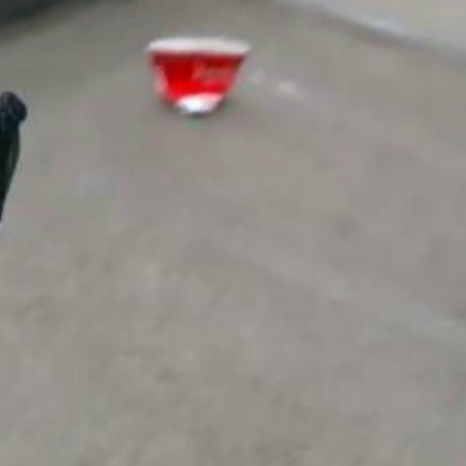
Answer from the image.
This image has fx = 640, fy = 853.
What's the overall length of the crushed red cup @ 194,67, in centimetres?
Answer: about 13 centimetres
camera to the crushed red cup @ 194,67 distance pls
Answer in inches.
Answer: about 39 inches
